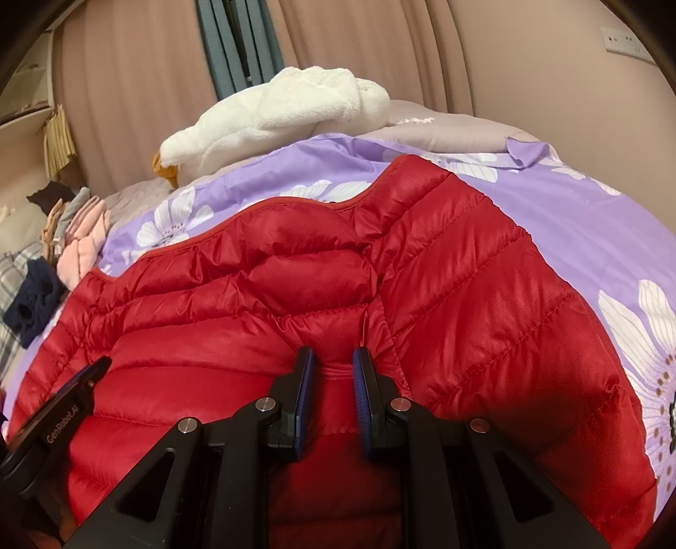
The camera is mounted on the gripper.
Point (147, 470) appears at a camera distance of 4.2 cm.
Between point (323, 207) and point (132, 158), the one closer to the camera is point (323, 207).
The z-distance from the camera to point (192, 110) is 88.4 cm.
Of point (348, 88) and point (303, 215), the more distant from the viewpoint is point (348, 88).
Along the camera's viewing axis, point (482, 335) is 7.8 cm out.
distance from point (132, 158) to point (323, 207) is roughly 150.4 cm
